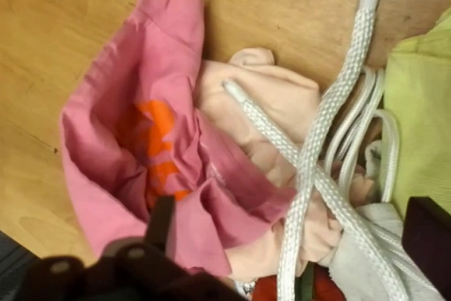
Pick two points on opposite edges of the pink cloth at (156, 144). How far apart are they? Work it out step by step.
Actual span ≈ 19.8 cm
Edge pixels: (108, 43), (219, 274)
Span in pixels = √((219 − 108)² + (274 − 43)²) = 256 px
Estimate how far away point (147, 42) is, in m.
0.364
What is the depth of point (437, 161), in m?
0.275
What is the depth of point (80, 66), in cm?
45.8
